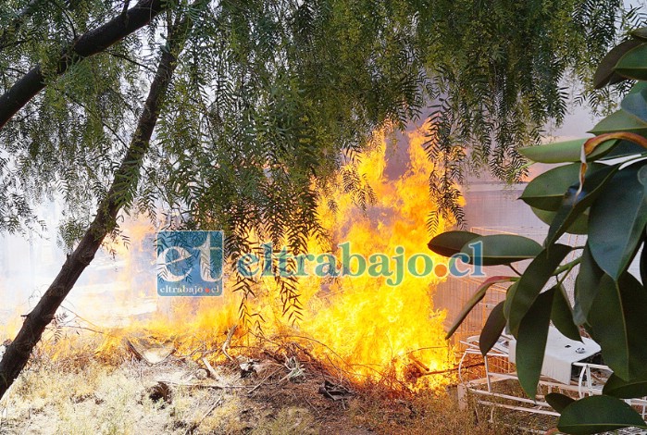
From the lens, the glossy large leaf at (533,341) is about 156.7 centimeters away.
